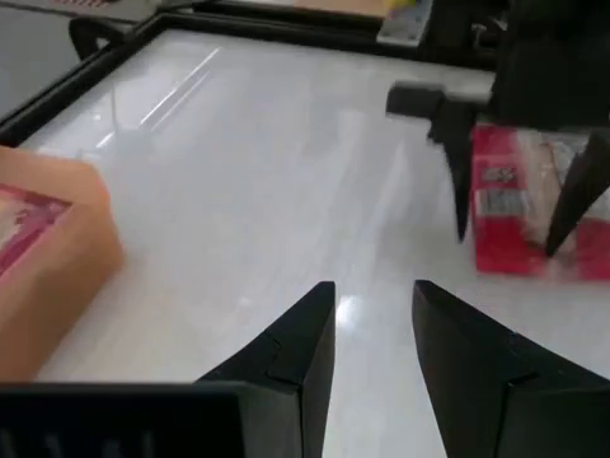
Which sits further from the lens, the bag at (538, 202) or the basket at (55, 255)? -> bag
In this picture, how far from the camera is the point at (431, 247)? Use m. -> 0.290
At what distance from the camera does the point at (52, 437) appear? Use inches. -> 1.5
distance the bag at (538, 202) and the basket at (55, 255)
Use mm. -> 325
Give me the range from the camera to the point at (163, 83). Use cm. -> 46.2
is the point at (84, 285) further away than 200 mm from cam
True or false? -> True.
